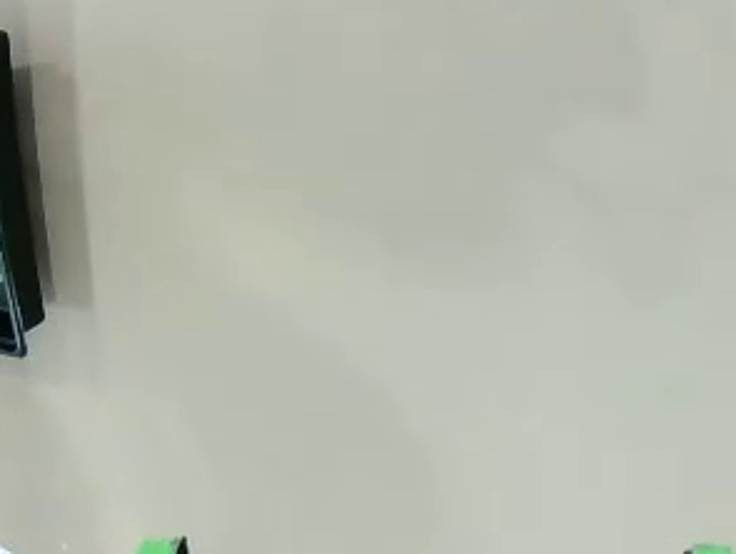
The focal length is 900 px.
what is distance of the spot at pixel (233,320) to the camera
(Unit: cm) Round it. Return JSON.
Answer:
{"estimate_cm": 43}
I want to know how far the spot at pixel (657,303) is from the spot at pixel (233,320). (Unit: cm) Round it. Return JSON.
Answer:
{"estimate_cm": 21}
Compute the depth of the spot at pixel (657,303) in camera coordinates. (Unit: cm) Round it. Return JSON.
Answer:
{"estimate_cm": 31}
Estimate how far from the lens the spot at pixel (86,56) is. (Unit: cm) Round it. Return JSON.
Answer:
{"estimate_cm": 45}
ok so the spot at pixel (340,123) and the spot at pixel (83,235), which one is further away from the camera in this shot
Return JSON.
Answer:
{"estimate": "spot at pixel (83,235)"}
